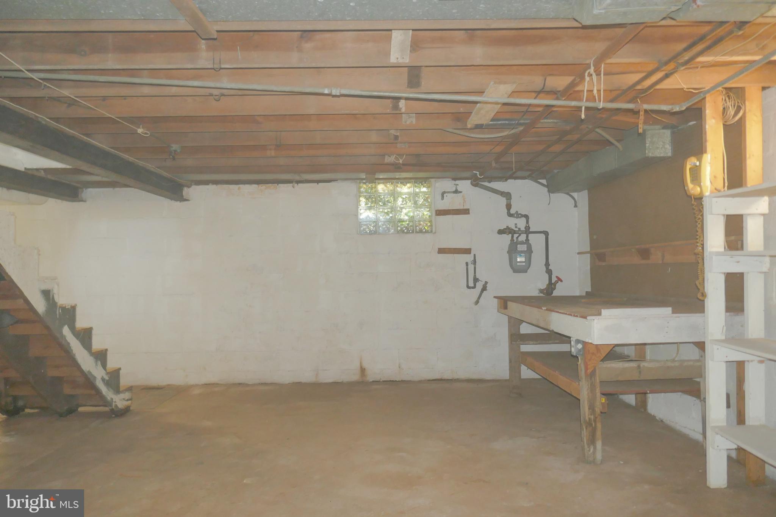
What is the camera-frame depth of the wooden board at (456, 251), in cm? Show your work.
Opposite edges: (437, 250), (471, 251)
True size across the line of sight ≈ 37.6 cm
Size in pixels = √((471 - 437)² + (251 - 250)²) = 34 px
Focal length ≈ 540 px
Depth = focal length × true size / size in pixels = 540 × 37.6 / 34 = 597.2 cm
